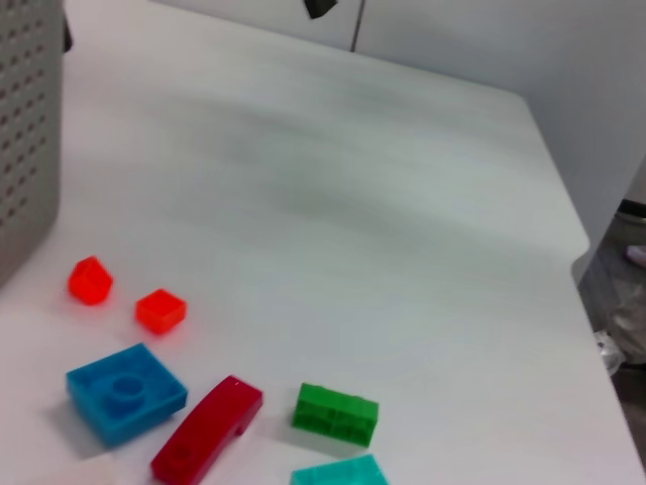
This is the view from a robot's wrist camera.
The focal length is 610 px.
1. To have a horizontal scan of the image reach the blue block at (124,393) only after the green block at (330,413), should it begin at the right or left edge?
Right
2. A bar sliding in from the left side of the image would reach which one last, the green block at (330,413) or the blue block at (124,393)?
The green block
